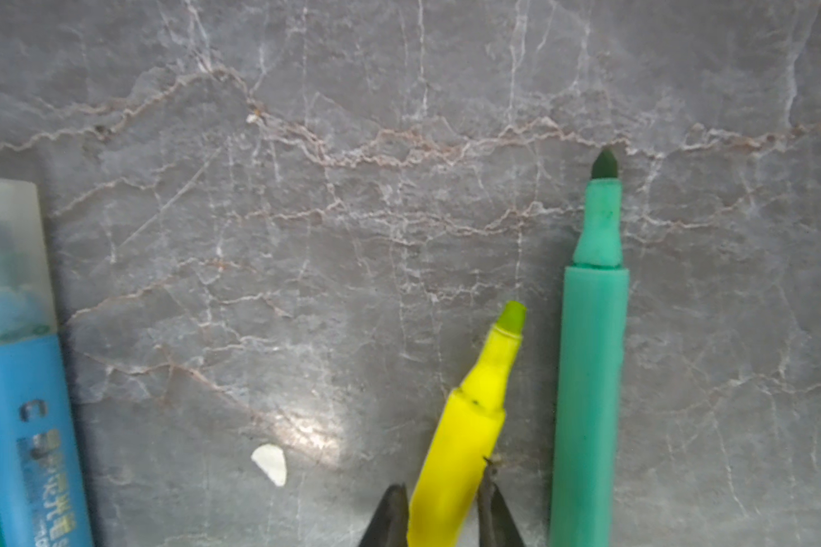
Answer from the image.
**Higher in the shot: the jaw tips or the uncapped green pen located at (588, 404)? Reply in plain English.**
In the shot, the uncapped green pen located at (588, 404) appears higher than the jaw tips.

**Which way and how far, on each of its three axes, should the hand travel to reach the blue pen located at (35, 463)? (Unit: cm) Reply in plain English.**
Looks like 9.9 centimeters to the left, 1.0 centimeters up and 0.5 centimeters forward.

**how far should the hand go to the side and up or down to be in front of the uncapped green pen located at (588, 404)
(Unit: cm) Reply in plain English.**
Needs 3.7 centimeters to the right and 2.4 centimeters up to point at the uncapped green pen located at (588, 404).

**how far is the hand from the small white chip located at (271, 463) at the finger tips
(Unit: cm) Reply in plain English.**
It's 4.8 centimeters.

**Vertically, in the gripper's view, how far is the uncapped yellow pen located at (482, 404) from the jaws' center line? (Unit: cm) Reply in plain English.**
Should be 2.3 centimeters up.

